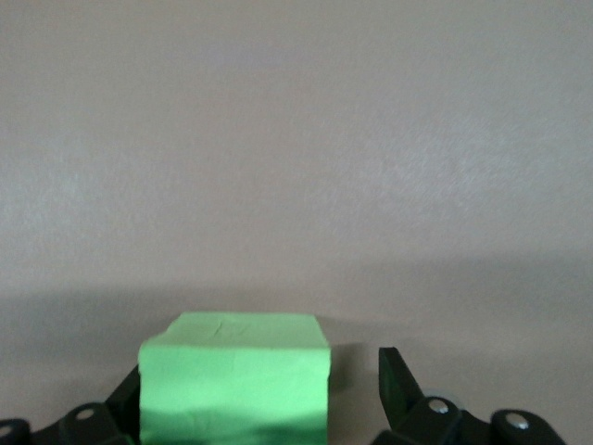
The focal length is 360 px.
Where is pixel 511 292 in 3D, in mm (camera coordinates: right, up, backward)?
(104, -33, -174)

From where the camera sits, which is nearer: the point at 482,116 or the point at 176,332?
the point at 176,332

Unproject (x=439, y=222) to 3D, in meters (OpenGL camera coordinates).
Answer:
(0.069, 0.000, -0.174)

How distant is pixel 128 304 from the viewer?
16.8 centimetres

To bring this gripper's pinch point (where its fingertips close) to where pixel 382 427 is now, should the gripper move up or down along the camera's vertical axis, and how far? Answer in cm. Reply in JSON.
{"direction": "down", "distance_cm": 3.7}

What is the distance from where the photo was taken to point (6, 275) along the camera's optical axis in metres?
0.167

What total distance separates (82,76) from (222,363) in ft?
0.501

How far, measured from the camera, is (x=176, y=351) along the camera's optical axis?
111 millimetres

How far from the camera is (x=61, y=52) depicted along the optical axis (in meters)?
0.171

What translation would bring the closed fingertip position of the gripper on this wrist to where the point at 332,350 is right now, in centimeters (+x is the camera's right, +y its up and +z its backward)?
(2.7, -0.1, -0.6)

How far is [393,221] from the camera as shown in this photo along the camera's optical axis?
17.3 cm

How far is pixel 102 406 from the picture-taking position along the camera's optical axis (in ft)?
0.348

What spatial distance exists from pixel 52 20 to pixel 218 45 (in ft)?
0.264

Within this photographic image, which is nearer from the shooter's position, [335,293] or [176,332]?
[176,332]

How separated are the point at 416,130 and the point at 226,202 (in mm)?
99

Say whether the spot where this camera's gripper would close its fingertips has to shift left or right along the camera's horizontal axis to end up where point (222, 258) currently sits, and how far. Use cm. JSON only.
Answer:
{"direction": "left", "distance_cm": 2.5}

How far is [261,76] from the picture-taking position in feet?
0.572

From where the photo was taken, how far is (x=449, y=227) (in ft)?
0.571

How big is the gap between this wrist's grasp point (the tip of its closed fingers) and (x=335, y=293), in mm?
40

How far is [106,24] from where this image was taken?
17.3 centimetres

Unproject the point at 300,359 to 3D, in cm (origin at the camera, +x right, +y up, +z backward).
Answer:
(0.1, -4.2, -11.2)

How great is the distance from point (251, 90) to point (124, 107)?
6.2 centimetres

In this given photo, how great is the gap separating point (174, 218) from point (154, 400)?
3.32 inches
